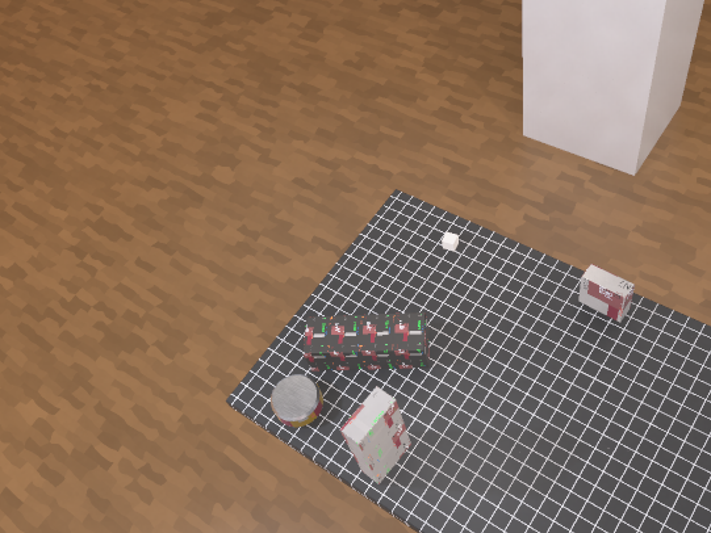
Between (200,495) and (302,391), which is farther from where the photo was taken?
(200,495)

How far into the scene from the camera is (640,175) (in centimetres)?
253.5

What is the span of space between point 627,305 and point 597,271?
0.252 ft

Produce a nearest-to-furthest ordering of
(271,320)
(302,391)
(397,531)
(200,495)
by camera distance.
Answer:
(302,391)
(397,531)
(200,495)
(271,320)

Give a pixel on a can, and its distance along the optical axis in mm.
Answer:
(297, 401), 1263 mm

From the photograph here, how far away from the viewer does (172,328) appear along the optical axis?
2.54 metres

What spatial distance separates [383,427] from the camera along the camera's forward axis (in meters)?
1.09

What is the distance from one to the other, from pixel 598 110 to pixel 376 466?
166.1 cm

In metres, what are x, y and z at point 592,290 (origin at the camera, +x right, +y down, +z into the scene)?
(0.391, 0.040, 1.255)

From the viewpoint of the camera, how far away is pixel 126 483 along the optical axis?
2261mm

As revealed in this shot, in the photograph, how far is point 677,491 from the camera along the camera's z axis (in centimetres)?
110.7

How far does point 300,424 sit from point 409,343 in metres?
0.23

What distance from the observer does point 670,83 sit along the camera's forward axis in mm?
2401

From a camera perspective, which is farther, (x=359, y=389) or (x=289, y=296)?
(x=289, y=296)

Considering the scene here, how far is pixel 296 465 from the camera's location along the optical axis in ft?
7.20

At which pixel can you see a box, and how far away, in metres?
(367, 341), 1.264 metres

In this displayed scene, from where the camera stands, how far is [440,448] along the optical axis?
120.9cm

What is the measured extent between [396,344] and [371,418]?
207 mm

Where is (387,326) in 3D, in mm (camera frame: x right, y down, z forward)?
(53, 101, 1274)
